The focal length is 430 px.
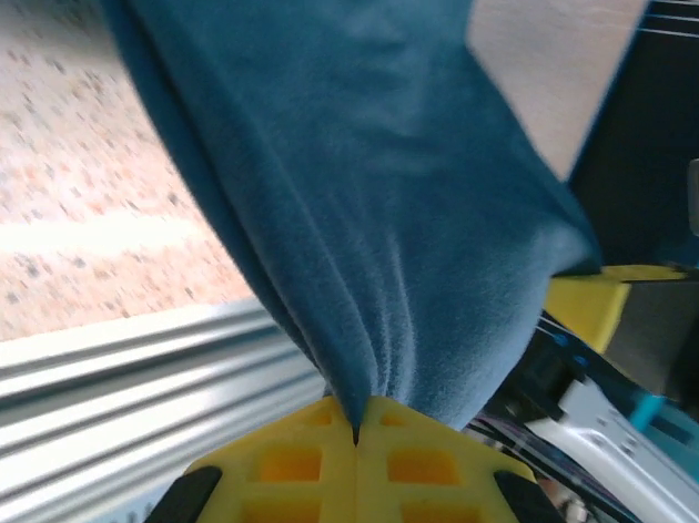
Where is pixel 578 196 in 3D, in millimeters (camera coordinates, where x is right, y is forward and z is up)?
(356, 665, 101)

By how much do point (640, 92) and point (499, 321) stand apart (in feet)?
1.960

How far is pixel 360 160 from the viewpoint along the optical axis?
20.5 cm

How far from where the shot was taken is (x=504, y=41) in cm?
34.5

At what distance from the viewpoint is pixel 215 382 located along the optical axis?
0.907 ft

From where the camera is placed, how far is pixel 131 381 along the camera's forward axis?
0.752 feet

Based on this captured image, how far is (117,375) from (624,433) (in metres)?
0.426

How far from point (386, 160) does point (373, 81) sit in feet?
0.136

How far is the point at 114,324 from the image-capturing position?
20.6 cm

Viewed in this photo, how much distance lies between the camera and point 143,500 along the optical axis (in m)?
0.275

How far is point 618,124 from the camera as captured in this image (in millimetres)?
623

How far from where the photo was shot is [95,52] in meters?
0.153

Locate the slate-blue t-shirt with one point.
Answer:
(373, 196)

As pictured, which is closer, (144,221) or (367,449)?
(367,449)

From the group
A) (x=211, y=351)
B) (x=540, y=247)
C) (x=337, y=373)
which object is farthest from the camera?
(x=211, y=351)

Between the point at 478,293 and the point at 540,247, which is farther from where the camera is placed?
the point at 540,247

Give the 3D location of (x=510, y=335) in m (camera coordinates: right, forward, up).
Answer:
(0.073, 0.196, -0.034)

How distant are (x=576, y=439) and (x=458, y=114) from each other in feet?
1.053
